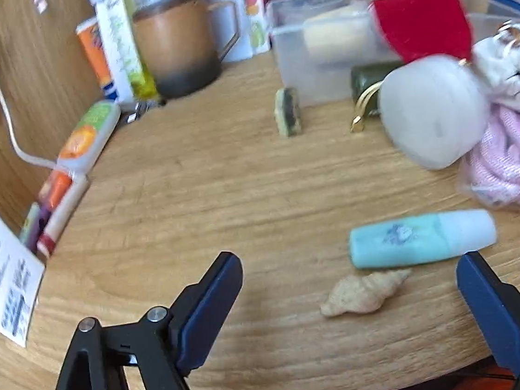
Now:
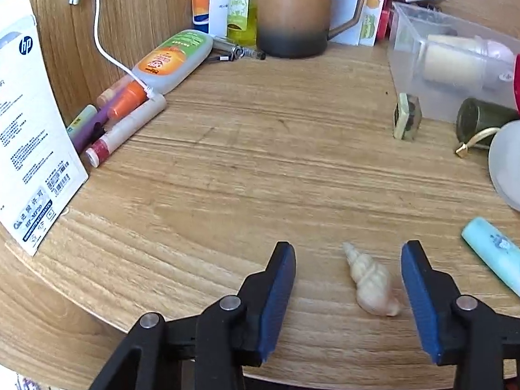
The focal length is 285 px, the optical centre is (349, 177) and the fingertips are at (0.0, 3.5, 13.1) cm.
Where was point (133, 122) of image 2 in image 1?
[65, 207]
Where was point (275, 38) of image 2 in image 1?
[169, 81]
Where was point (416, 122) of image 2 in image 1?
[297, 114]
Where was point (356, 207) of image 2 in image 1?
[241, 224]
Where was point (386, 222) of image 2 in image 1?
[271, 230]
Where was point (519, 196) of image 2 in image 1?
[427, 152]
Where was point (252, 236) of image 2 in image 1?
[157, 279]
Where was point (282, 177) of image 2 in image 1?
[177, 216]
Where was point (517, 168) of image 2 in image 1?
[412, 122]
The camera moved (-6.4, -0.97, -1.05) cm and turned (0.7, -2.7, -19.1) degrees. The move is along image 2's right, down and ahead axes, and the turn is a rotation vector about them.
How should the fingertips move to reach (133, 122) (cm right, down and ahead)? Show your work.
Match in image 1: (65, 207)
Lens distortion: too large to triangulate
Estimated depth ~ 17.2 cm
Right of the camera ~ -16.9 cm
Down from the camera ~ -4.2 cm
Offset = (right, down, depth) - fingertips = (-16.9, -4.2, 17.2) - (0.0, 3.5, 13.1) = (-16.9, -7.7, 4.1) cm
Between the fingers? no
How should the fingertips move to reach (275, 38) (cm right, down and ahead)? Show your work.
Match in image 1: (169, 81)
Lens distortion: too large to triangulate
Estimated depth ~ 27.7 cm
Right of the camera ~ -8.1 cm
Down from the camera ~ -15.1 cm
Offset = (right, down, depth) - fingertips = (-8.1, -15.1, 27.7) - (0.0, 3.5, 13.1) = (-8.1, -18.6, 14.6) cm
Between the fingers? no
